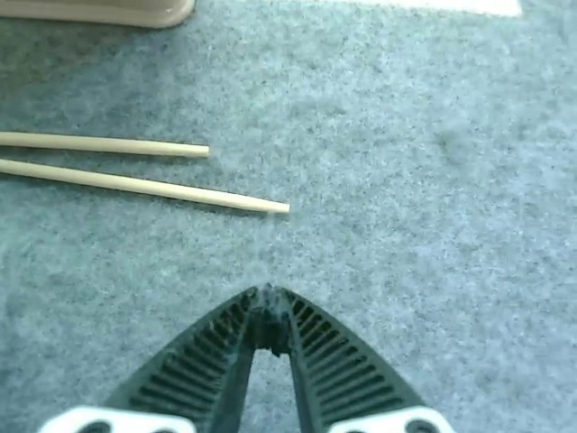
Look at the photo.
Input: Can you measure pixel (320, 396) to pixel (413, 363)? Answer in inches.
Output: Just about 3.3 inches.
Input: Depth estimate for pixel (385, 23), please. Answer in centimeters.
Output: Roughly 21.8 centimeters.
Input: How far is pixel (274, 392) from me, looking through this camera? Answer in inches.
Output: Roughly 5.8 inches from the viewpoint.
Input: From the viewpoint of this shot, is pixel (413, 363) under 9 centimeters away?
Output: No.
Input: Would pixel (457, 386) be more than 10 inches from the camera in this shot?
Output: No.
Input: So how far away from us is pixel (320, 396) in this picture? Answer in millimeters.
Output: Depth: 85 millimeters.
